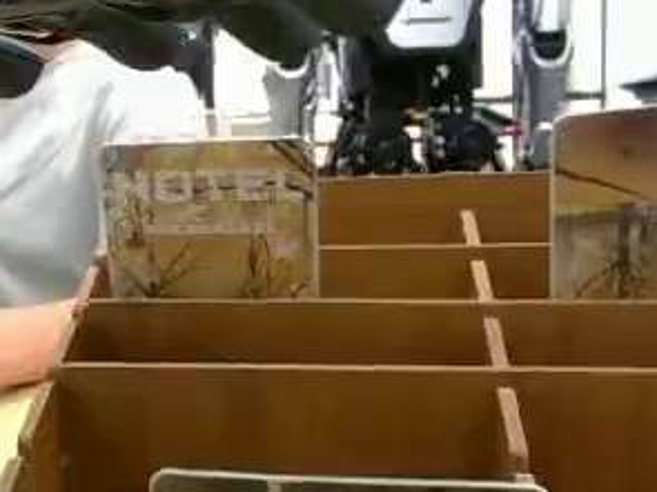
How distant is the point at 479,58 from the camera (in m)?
1.976

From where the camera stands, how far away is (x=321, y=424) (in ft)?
0.671

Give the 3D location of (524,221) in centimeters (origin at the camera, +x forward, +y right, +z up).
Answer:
(26.5, 5.0, 0.6)

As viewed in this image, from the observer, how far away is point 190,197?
0.230 meters

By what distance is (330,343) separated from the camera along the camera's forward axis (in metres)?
0.225

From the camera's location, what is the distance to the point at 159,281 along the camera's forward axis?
0.777 feet

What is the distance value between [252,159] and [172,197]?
0.022 metres

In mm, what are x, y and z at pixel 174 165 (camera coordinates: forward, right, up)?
(228, -37, 19)

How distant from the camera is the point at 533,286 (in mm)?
246

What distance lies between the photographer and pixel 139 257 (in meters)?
0.235

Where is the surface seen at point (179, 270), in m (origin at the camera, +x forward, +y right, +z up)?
(0.236, -0.038, -0.006)

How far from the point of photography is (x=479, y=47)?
6.451ft

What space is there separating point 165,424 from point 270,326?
36 millimetres

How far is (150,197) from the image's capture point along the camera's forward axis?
231 millimetres

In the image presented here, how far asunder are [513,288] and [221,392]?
8.2 centimetres
